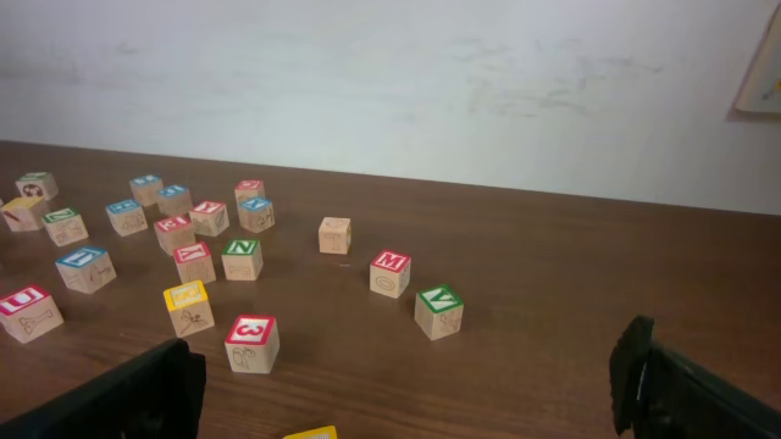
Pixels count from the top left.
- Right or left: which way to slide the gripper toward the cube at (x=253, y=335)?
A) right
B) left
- B
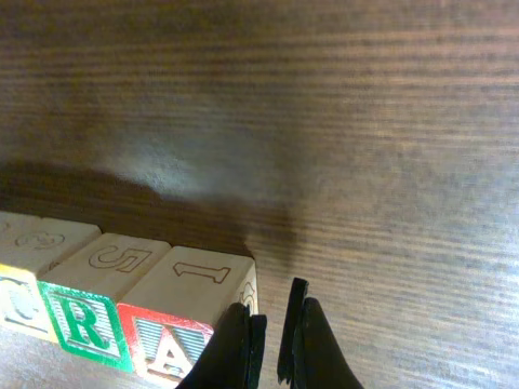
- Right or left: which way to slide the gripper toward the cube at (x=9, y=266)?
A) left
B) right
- A
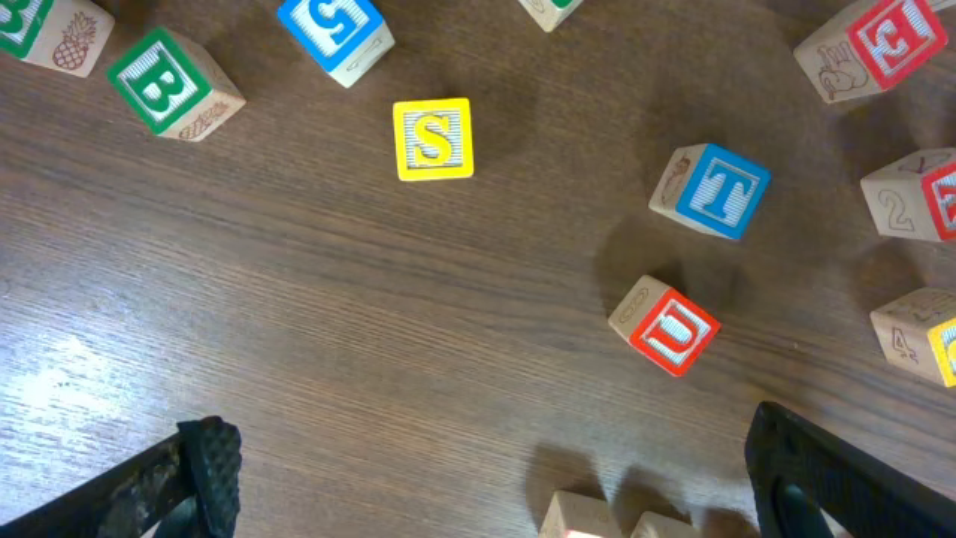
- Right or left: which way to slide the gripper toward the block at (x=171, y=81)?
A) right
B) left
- B
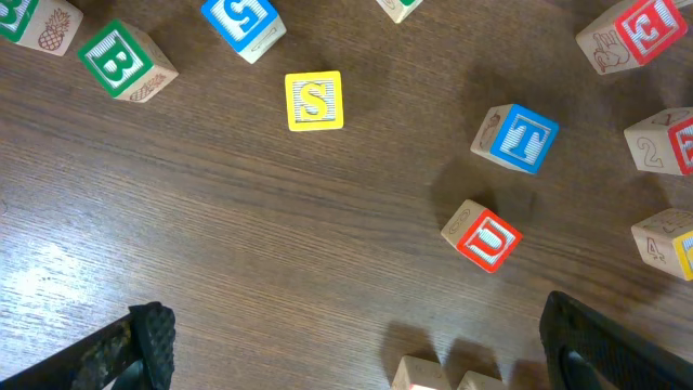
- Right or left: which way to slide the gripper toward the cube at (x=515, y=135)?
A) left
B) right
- B
